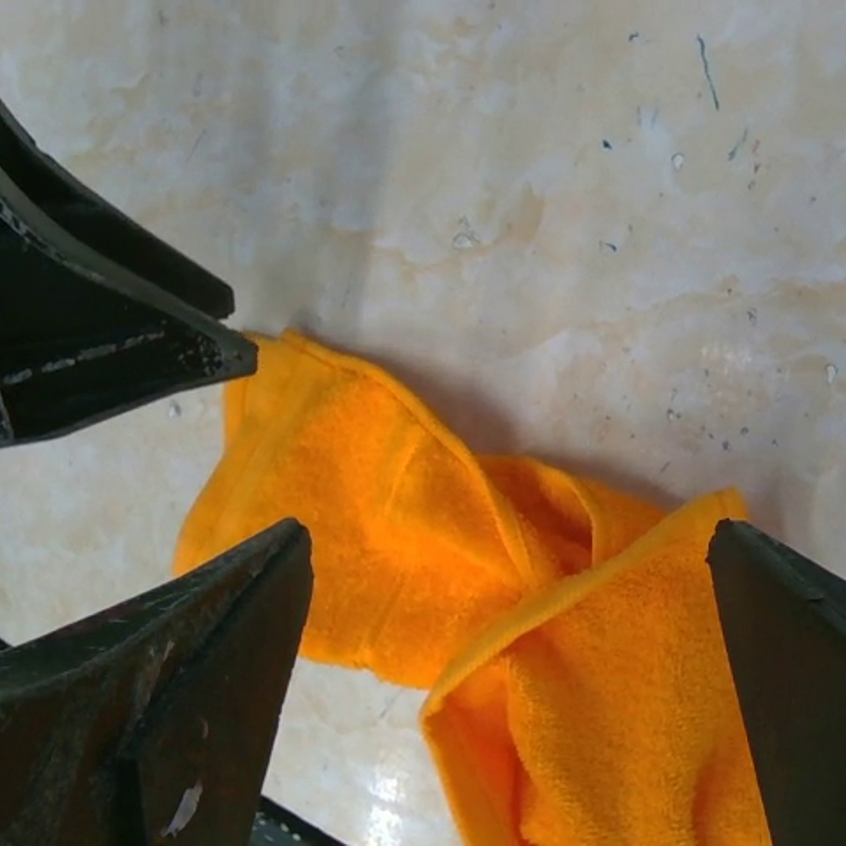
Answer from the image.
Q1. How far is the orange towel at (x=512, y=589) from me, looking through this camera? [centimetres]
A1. 25.7

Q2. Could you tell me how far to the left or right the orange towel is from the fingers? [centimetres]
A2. 0.4 to the left

